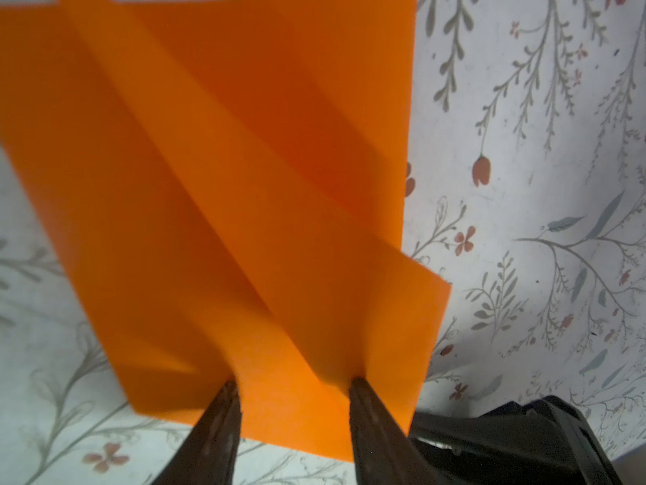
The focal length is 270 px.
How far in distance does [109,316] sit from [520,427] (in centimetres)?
16.7

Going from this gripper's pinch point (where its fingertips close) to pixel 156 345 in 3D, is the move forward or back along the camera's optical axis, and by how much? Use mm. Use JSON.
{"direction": "back", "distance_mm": 20}

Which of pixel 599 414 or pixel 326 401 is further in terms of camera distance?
pixel 599 414

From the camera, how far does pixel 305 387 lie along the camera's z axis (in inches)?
4.01

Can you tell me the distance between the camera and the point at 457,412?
173 mm

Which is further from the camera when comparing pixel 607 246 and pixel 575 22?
pixel 607 246

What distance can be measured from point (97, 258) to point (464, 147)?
11.6 cm

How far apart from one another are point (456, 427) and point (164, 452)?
0.118m

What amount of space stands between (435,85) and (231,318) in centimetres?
9.1

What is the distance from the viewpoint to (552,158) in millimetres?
123

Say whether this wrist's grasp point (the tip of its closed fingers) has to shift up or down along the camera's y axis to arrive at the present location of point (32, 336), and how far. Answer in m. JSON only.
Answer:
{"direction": "up", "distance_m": 0.028}

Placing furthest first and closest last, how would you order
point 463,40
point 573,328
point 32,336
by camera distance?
point 573,328 > point 463,40 > point 32,336

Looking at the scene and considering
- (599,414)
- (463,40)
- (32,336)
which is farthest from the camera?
(599,414)

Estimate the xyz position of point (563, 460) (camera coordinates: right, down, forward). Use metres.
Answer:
(0.097, 0.083, 0.122)

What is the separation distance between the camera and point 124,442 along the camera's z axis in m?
0.082

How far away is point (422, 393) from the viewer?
0.484 feet

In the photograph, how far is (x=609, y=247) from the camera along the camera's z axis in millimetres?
174

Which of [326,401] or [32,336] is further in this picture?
[326,401]

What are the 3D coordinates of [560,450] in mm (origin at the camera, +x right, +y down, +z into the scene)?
(98, 81, 125)

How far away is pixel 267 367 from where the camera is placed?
91mm

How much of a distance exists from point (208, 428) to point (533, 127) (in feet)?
0.479

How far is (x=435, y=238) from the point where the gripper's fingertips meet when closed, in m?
0.075

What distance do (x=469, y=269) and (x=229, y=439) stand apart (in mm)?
112

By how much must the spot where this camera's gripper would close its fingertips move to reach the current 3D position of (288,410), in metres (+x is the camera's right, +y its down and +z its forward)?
(-0.004, 0.011, 0.010)

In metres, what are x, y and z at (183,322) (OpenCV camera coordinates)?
(-0.040, 0.021, 0.075)

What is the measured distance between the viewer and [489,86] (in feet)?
0.312

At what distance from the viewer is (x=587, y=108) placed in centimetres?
12.1
